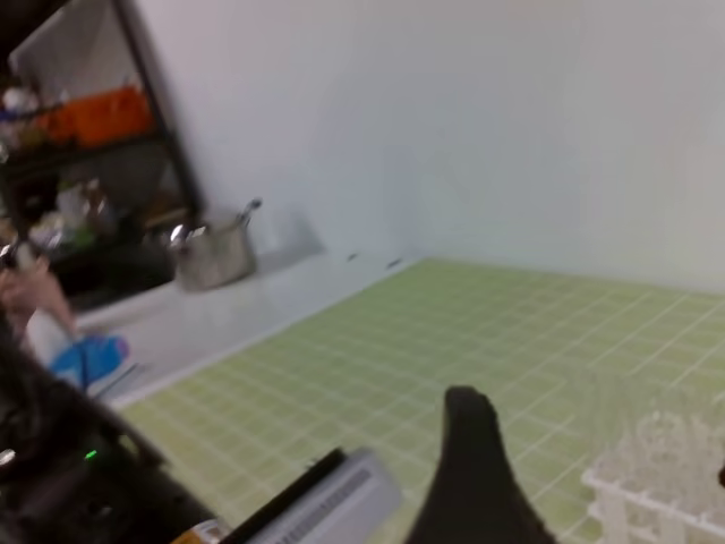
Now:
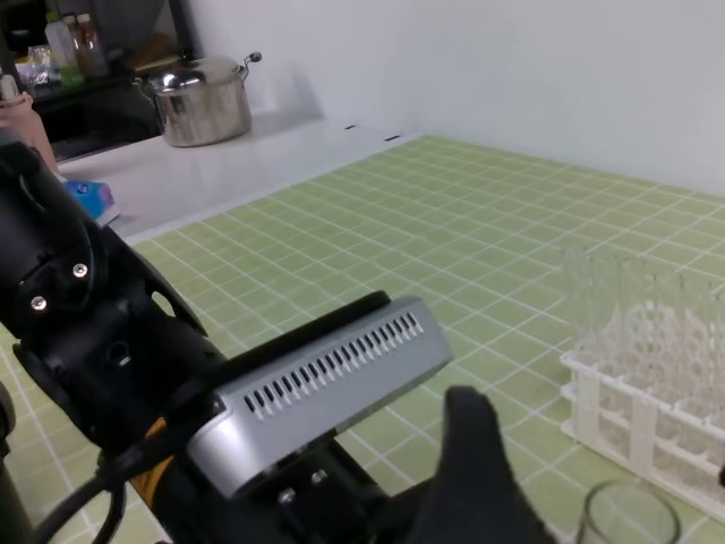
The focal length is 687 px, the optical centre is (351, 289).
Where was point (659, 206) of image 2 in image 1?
[659, 309]
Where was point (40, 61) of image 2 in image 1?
[53, 226]
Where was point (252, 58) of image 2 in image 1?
[253, 204]
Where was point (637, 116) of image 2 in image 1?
[623, 225]
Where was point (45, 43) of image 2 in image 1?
[57, 209]
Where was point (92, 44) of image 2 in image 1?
[101, 206]
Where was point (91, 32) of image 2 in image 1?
[100, 195]
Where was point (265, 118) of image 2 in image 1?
[270, 257]
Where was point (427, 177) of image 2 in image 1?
[430, 300]
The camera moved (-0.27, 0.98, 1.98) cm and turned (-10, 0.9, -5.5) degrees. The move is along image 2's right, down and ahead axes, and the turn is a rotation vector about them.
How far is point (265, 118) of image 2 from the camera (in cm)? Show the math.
In image 1: (270, 257)
Lens distortion: small
Corrected for the turn = (270, 257) rotated by (10, -0.9, 5.5) degrees = (266, 126)
Shift in y = 126 − 118 = 8 px, too small to triangulate
Depth by eye ≈ 157.5 cm
